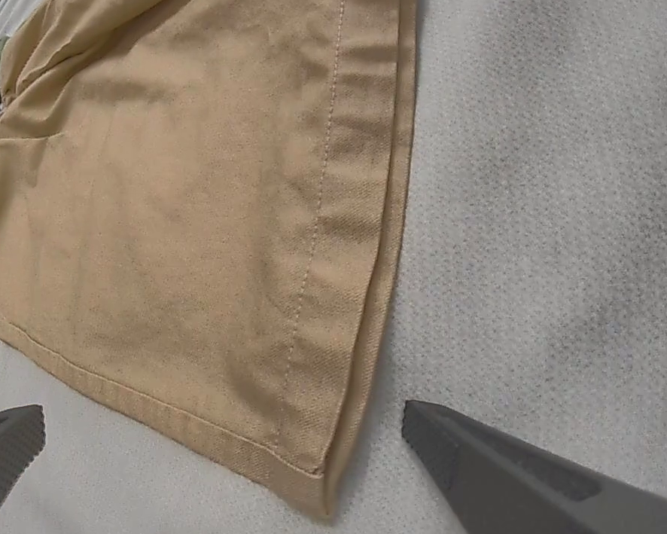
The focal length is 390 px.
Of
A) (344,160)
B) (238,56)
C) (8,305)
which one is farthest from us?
(8,305)

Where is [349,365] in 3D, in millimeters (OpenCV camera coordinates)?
(5, 25, 101)

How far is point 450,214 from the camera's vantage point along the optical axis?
10.5cm

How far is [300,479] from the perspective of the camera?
0.347 feet

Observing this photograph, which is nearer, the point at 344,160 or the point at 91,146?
the point at 344,160

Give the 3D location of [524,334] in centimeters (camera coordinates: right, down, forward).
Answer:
(4.5, 1.6, 9.2)

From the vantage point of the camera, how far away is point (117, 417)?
15.0 centimetres

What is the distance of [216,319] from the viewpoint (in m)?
0.135

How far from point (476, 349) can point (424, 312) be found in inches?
0.63

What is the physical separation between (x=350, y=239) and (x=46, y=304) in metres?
0.203

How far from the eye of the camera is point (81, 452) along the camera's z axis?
156 millimetres

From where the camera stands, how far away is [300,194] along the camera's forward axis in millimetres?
125

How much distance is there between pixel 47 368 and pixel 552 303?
23.7 cm

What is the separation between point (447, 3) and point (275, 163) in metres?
0.080

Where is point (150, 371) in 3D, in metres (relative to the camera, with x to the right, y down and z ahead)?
(-0.072, 0.045, 0.146)

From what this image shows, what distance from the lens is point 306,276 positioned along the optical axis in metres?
0.116

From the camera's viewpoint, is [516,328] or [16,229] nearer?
[516,328]

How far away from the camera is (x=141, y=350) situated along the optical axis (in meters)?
0.150

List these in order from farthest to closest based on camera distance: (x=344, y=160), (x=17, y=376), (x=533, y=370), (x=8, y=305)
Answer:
(x=8, y=305)
(x=17, y=376)
(x=344, y=160)
(x=533, y=370)

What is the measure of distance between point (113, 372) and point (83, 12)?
24.7cm

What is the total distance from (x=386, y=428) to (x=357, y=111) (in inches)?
3.55

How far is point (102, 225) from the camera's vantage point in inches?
7.26

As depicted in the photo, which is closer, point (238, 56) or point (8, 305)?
point (238, 56)
